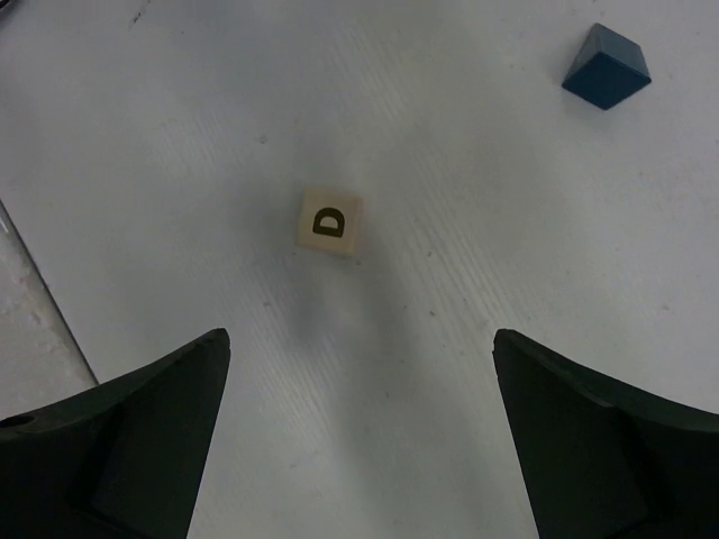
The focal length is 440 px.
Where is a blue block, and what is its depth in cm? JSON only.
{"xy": [608, 72], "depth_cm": 22.0}
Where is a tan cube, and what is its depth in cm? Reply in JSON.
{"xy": [330, 213], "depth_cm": 21.7}
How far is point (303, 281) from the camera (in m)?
0.243
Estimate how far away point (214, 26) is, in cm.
23.9
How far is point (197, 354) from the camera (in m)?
0.119
